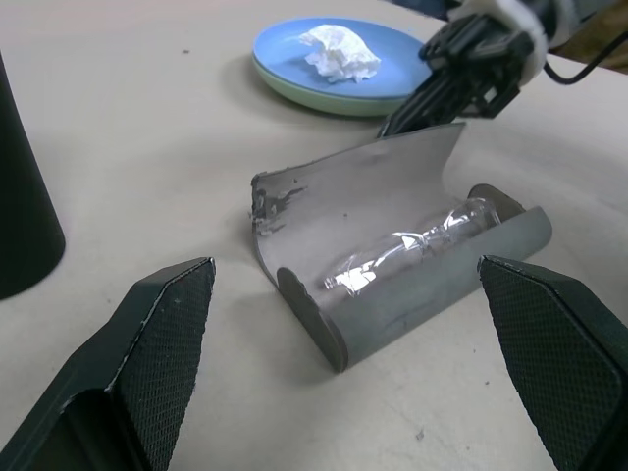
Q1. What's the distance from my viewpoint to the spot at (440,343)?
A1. Roughly 18.0 centimetres

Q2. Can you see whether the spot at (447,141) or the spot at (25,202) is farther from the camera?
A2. The spot at (447,141)

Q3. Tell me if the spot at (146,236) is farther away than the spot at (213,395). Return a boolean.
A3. True

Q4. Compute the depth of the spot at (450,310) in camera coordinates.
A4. Roughly 19.4 centimetres

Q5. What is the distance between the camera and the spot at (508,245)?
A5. Roughly 20.9 centimetres

